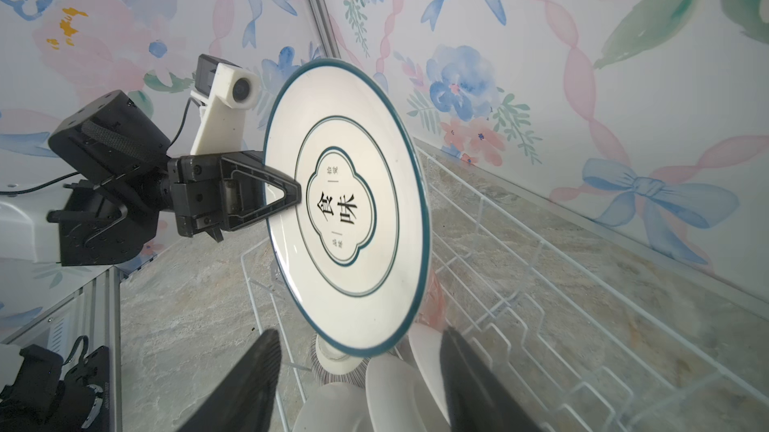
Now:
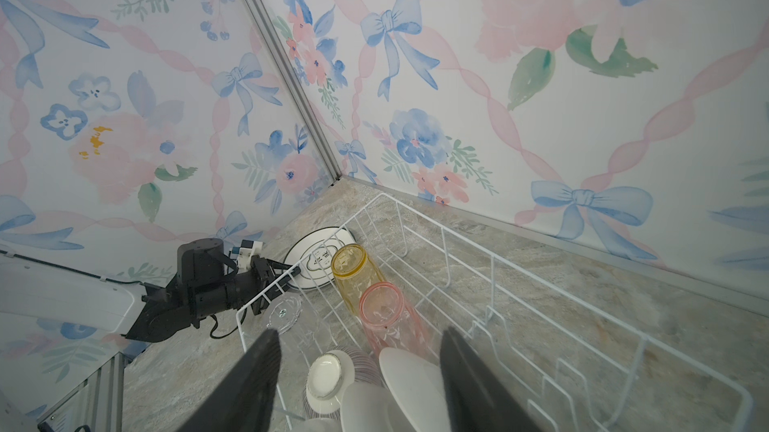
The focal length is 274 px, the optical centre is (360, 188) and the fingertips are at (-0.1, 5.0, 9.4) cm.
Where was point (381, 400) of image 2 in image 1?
[405, 373]
